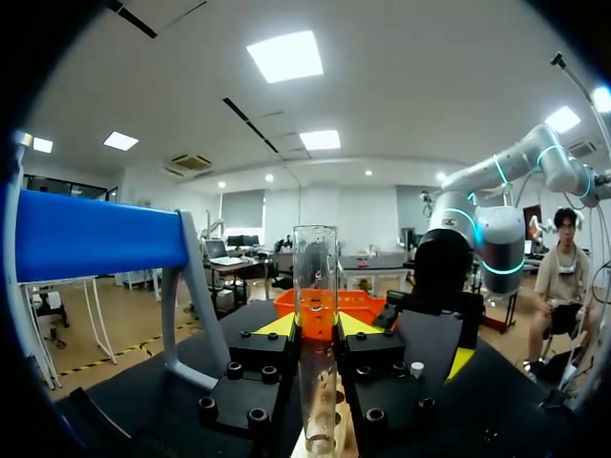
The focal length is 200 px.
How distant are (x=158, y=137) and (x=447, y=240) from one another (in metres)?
3.682

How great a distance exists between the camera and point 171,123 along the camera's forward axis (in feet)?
6.431

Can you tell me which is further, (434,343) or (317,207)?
(317,207)

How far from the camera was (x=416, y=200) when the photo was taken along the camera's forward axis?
5014mm

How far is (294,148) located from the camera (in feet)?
10.939

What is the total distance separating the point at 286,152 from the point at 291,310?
3.552 m

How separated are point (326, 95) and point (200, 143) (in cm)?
220.9

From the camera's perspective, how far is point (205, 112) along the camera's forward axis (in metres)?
1.936

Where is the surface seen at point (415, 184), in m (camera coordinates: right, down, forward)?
(2.731, -1.485, 4.926)

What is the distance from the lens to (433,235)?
214mm

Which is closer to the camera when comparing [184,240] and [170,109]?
[184,240]

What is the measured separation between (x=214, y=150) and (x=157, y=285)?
2.520m

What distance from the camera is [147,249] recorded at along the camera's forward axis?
0.153 m

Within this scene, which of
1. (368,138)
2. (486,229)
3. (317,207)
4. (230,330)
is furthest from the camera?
(317,207)

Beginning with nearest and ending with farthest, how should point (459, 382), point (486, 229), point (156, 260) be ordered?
point (156, 260), point (459, 382), point (486, 229)

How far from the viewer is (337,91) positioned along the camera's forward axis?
1.811 metres

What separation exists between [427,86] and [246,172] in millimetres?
3818

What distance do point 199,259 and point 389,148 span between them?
12.165 feet

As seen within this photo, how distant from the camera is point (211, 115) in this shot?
6.753 feet

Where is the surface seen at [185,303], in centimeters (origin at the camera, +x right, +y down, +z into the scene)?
(-198.6, 99.4, 253.0)

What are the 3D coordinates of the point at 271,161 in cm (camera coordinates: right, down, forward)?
(-90.0, -158.4, 388.0)

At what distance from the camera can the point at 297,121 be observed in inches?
97.35

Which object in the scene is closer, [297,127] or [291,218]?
[297,127]
